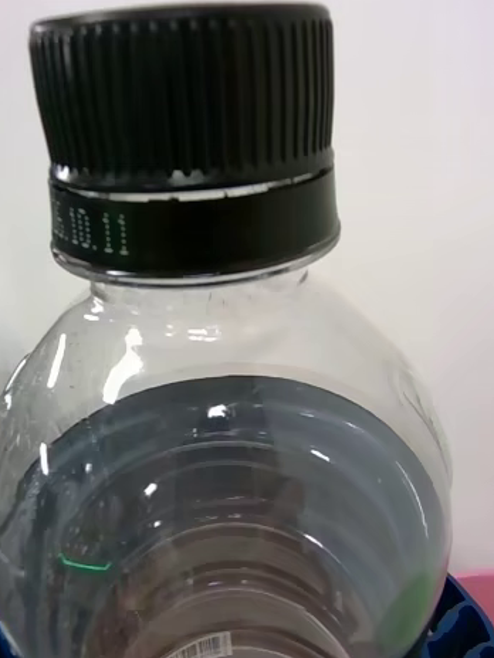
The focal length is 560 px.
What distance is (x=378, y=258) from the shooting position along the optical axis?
384 millimetres

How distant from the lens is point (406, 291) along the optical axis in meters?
0.373

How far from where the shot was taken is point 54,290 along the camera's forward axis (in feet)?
3.106

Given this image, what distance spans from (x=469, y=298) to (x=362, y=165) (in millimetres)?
111

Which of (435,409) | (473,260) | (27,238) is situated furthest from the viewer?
(27,238)

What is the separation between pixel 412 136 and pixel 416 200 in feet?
0.121

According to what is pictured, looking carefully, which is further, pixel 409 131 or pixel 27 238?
pixel 27 238

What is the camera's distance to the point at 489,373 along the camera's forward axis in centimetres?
34.0

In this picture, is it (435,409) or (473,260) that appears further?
(435,409)

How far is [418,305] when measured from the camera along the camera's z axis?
0.369 m

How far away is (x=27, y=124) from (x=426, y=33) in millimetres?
655

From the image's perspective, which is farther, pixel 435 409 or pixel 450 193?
pixel 435 409

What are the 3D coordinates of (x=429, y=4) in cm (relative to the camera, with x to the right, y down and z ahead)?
(9.8, -17.4, 31.2)

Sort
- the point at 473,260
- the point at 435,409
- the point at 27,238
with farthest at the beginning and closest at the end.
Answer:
1. the point at 27,238
2. the point at 435,409
3. the point at 473,260

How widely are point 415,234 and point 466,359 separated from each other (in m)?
0.084

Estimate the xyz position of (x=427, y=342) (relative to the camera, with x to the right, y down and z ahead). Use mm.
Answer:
(118, 9, 370)

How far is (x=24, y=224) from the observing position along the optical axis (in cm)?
95.4

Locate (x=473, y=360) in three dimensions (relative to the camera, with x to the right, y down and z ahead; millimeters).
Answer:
(138, 20, 346)

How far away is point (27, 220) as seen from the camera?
934mm

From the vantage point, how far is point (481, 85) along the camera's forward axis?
0.990ft

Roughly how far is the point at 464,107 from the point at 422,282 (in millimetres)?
103

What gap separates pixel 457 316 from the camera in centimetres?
34.7

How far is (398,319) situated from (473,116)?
0.433 feet
